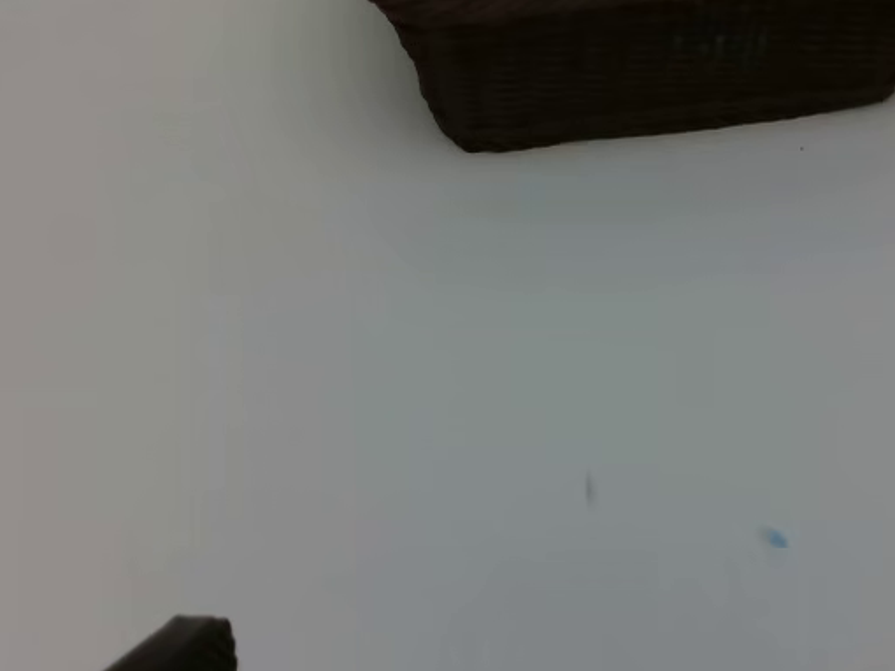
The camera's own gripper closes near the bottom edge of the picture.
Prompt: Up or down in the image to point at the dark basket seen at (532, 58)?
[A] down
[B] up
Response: [B] up

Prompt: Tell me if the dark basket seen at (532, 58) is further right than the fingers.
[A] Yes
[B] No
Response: [B] No

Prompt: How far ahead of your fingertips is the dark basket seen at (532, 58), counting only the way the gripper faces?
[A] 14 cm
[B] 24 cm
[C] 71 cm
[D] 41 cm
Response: [D] 41 cm

